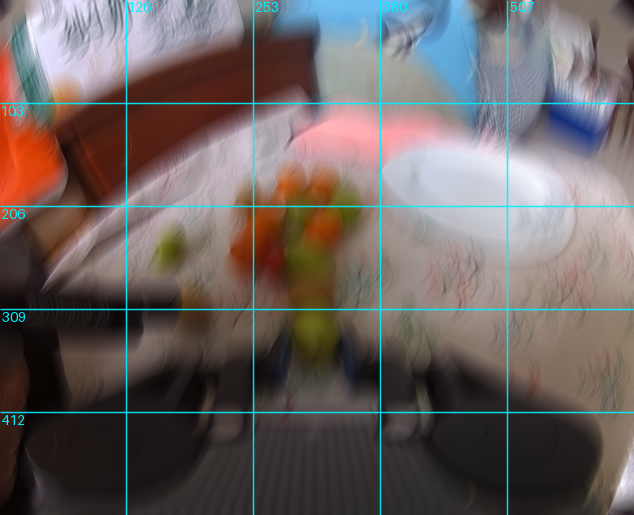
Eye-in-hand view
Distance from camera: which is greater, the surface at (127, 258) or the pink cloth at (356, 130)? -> The pink cloth at (356, 130) lies farther out.
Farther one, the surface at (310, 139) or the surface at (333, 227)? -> The farther one is the surface at (310, 139).
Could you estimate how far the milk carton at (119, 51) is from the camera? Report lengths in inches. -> Close to 10.8 inches.
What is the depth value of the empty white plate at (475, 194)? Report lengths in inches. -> About 9.8 inches.
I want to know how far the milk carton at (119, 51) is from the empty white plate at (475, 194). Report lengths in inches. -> Straight line: 19.9 inches.
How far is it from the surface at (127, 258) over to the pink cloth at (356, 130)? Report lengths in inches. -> ~12.5 inches
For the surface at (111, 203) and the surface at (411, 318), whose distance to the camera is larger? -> The more distant is the surface at (111, 203).
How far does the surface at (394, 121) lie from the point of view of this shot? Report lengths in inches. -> I'd estimate 14.2 inches.
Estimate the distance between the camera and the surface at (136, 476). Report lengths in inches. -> Maybe 1.4 inches.
